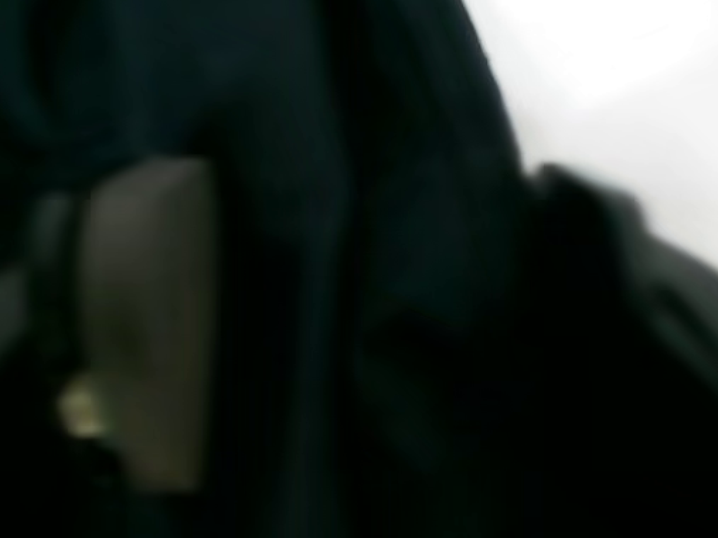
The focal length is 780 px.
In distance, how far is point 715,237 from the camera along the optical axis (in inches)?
4.04

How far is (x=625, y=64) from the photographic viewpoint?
10.9 centimetres

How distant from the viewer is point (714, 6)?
105 mm

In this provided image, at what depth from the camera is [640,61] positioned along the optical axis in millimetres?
108

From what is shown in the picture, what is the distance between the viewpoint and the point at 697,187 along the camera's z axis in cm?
10.4
